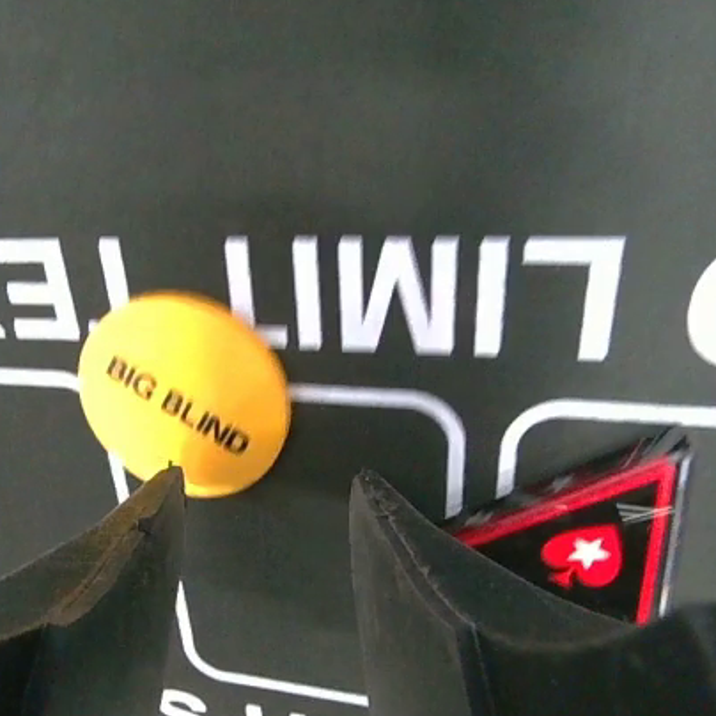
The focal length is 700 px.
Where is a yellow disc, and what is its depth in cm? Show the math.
Pixel: (183, 383)
Edge pixels: (105, 315), (263, 473)
Span in pixels = √((263 − 105)² + (473 − 315)²) = 223 px
Actual span ≈ 4.7 cm
Distance = focal length × actual span ÷ span in pixels = 700 × 4.7 ÷ 223 = 14.8 cm
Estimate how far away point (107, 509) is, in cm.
17.5
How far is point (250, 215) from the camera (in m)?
0.129
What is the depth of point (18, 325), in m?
0.155
